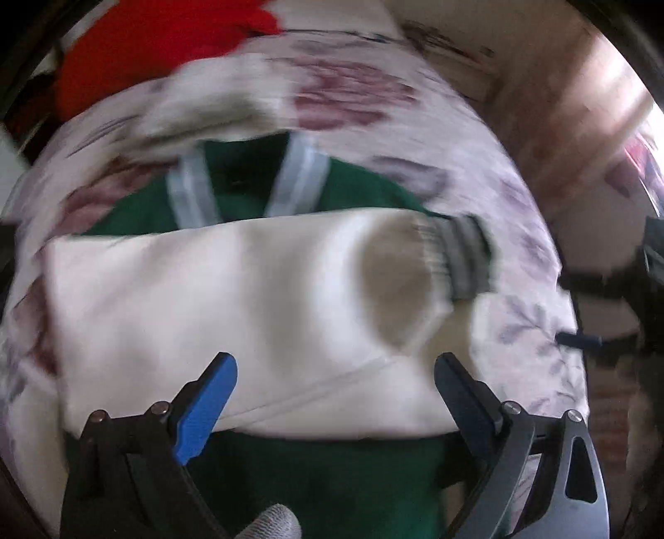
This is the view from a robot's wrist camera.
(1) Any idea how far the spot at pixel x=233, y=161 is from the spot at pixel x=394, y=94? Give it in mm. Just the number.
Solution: 341
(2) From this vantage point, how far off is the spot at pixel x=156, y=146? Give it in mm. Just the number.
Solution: 273
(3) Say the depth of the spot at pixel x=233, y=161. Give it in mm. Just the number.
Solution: 271
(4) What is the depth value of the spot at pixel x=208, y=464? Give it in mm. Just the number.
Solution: 154
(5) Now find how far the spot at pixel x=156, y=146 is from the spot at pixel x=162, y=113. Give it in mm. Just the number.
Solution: 64
